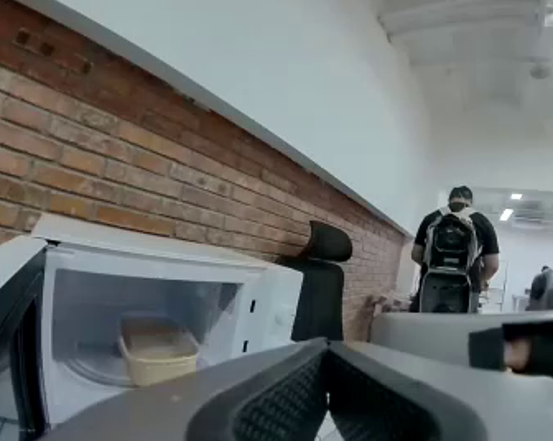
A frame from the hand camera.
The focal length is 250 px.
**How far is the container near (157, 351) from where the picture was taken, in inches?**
Depth: 13.6 inches.

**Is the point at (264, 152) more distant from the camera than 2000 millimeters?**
no

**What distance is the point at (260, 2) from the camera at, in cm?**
About 73.2 centimeters from the camera.

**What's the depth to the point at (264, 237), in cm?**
Its depth is about 107.6 centimeters.

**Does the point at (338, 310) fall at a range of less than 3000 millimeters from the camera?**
yes

